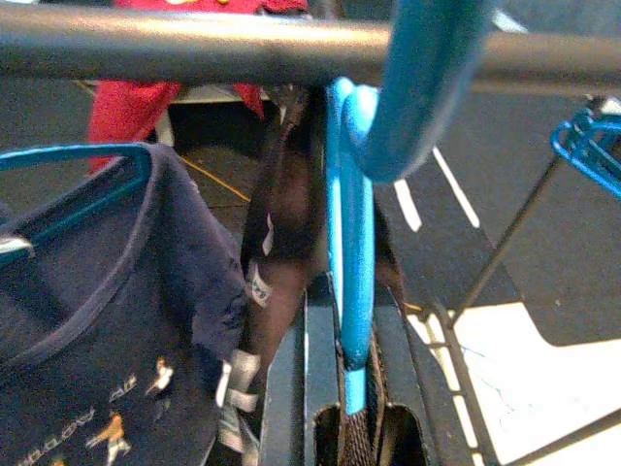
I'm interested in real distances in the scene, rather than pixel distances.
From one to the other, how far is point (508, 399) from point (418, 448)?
3.290 feet

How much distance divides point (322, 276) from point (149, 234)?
0.778 feet

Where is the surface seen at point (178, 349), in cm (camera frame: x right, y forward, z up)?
(-13.3, 38.6, -12.0)

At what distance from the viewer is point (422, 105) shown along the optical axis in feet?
0.202

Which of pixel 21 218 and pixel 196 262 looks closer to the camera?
pixel 21 218

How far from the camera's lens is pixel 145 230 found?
284mm

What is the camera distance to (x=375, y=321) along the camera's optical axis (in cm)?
8.2

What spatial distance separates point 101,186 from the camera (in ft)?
0.879

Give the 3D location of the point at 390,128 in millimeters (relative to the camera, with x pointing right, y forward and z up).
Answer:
(13, 64, 16)

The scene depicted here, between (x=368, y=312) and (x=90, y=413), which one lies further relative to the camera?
(x=90, y=413)

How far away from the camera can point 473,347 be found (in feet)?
3.183

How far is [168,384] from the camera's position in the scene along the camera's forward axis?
387 millimetres

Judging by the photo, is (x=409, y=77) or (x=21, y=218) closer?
(x=409, y=77)

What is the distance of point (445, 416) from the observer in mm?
68

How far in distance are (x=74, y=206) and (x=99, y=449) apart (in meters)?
0.228

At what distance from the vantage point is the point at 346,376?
3.03 inches

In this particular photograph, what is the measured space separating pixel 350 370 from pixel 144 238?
0.812ft
